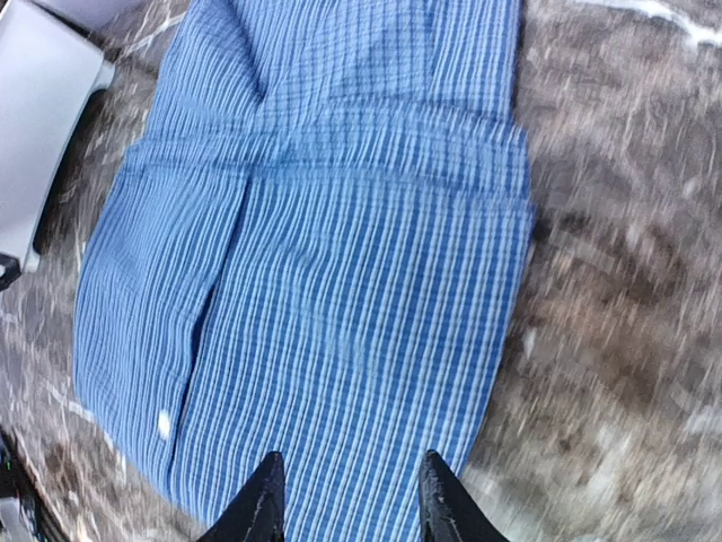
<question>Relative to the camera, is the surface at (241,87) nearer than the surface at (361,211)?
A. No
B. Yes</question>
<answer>A.</answer>
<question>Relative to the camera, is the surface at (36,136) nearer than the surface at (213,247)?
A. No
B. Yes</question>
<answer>A.</answer>
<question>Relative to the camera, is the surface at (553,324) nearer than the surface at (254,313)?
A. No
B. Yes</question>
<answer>B.</answer>
